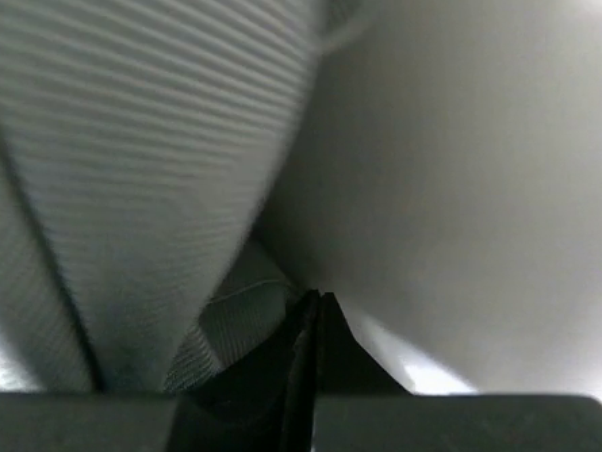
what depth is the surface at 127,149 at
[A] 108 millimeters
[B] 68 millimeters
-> [B]
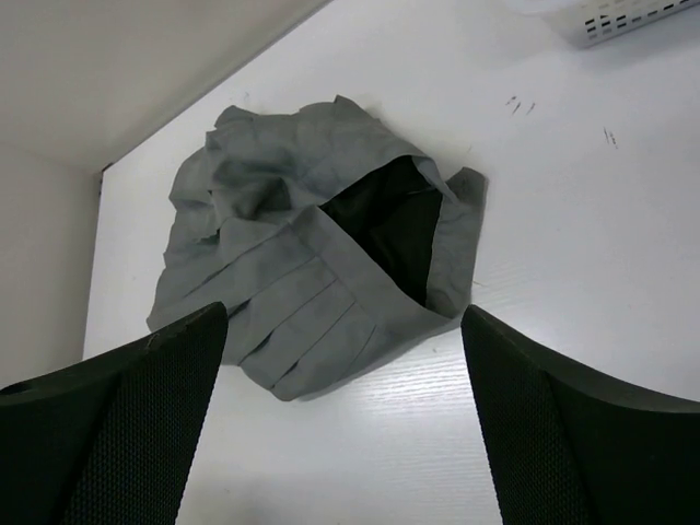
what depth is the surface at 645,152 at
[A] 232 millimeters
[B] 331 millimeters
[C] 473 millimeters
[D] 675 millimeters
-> [B]
